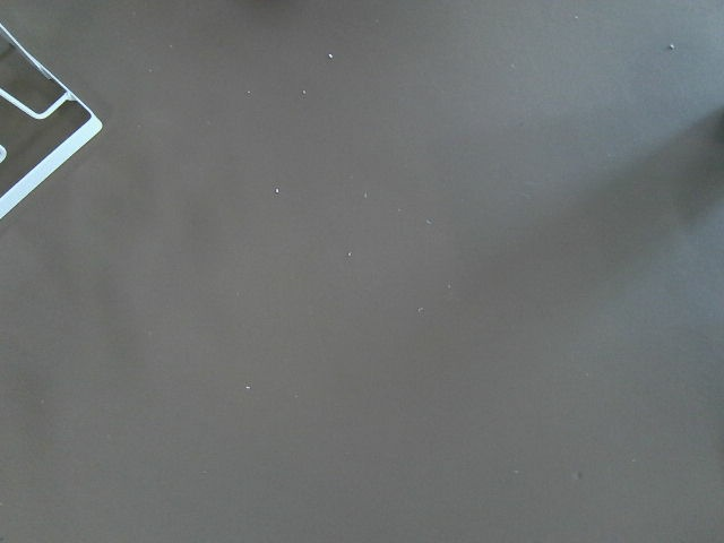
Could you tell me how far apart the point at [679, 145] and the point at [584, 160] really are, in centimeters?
7.5
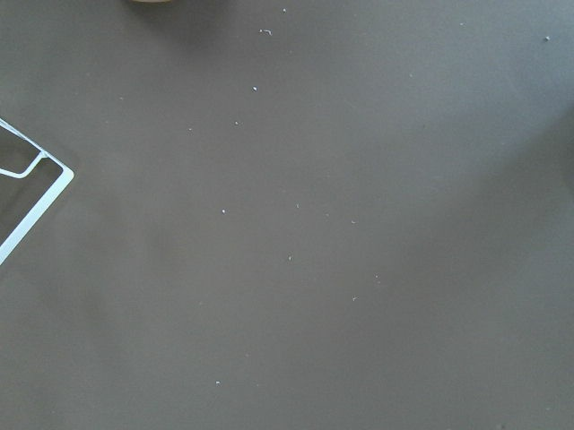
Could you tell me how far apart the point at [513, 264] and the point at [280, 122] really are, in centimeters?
22.2
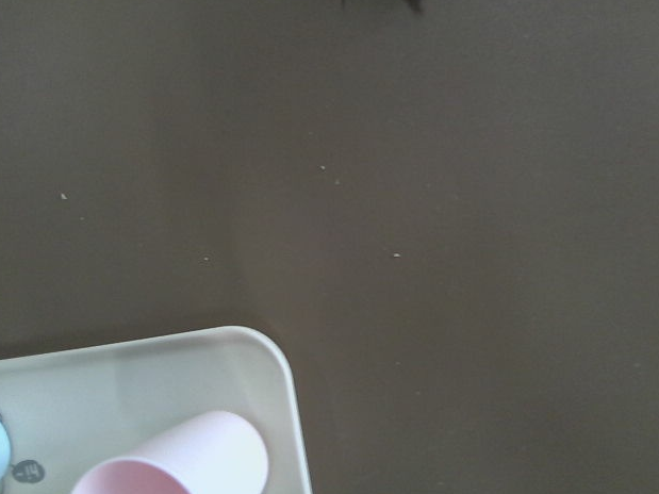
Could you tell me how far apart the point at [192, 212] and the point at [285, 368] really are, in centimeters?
10.6
